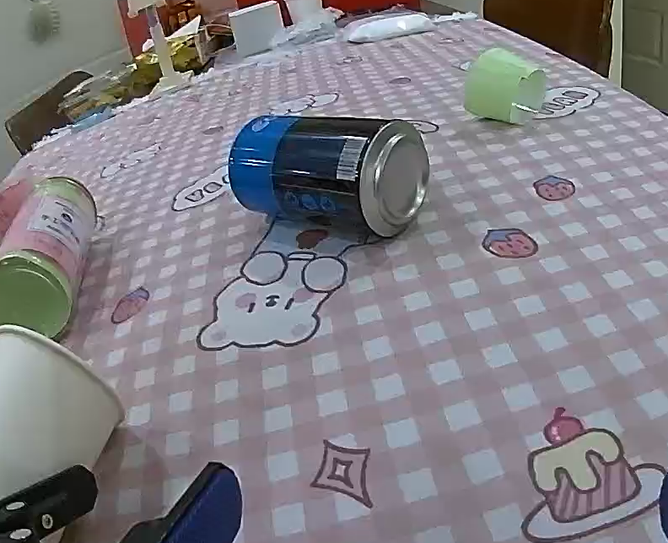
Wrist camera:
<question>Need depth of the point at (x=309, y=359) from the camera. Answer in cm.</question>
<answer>Close to 23.6 cm.</answer>
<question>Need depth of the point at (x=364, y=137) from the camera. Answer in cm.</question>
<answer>That's 26.5 cm.</answer>
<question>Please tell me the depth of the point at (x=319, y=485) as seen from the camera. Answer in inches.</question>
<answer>It's about 7.1 in away.</answer>
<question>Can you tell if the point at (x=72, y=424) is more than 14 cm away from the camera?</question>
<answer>Yep</answer>
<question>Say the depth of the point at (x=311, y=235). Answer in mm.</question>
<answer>The depth is 322 mm.</answer>
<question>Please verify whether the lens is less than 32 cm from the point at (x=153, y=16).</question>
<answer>Nope</answer>
